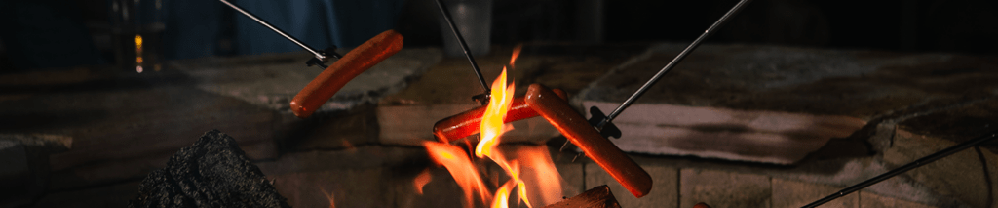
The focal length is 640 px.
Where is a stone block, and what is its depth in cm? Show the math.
Location: (726, 131)
Opposite edges: (591, 115), (861, 127)
Apparent size = sqrt((861 - 591)^2 + (127 - 115)^2) = 270 px
Actual size: about 35.0 cm
Depth = focal length * actual size / apparent size = 640 * 35.0 / 270 = 83.0 cm
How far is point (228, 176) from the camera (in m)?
0.659
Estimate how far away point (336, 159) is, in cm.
87.5
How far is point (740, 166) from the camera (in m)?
0.834
